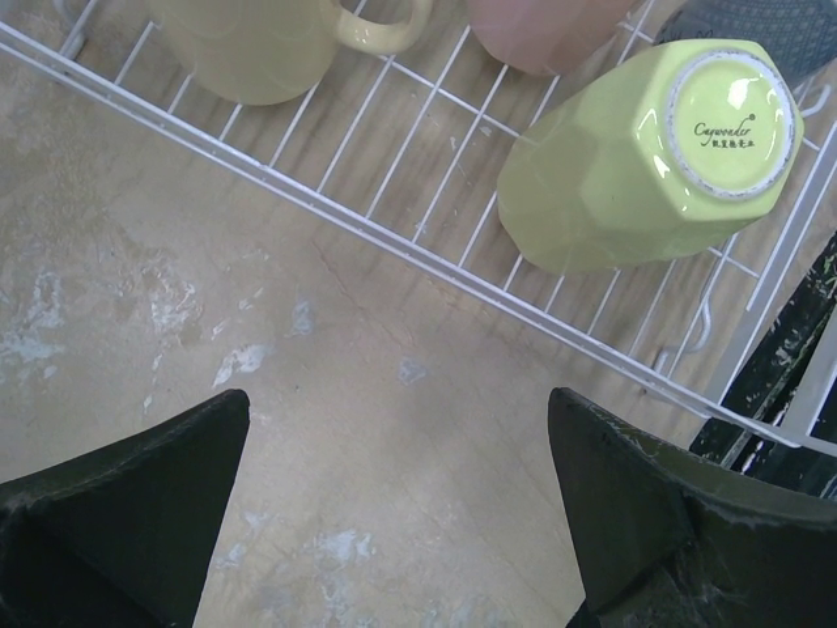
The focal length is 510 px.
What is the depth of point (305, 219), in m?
0.293
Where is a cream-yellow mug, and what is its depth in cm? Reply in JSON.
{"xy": [254, 51], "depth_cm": 21.1}
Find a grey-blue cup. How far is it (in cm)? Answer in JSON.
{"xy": [794, 29], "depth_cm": 20.7}
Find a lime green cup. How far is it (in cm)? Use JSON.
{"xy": [663, 157], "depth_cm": 15.8}
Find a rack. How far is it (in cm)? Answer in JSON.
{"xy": [451, 236], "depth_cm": 30.6}
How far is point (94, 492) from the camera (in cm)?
7.9
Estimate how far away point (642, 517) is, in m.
0.088
